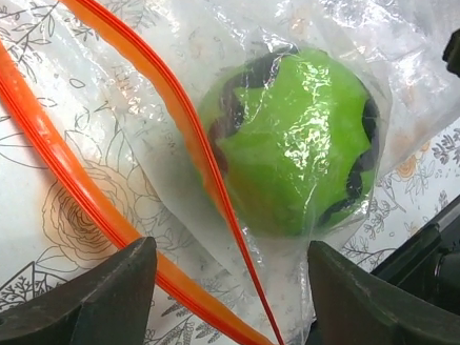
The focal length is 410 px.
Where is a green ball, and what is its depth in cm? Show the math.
Location: (288, 118)
Edge pixels: (266, 54), (332, 226)
Apparent size = sqrt((332 - 266)**2 + (226 - 54)**2) = 184 px
Physical size ~ 7.1 cm
Distance = focal length * physical size / apparent size = 410 * 7.1 / 184 = 15.8 cm
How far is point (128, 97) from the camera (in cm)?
18.3
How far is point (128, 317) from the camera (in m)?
0.111
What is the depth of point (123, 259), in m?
0.120
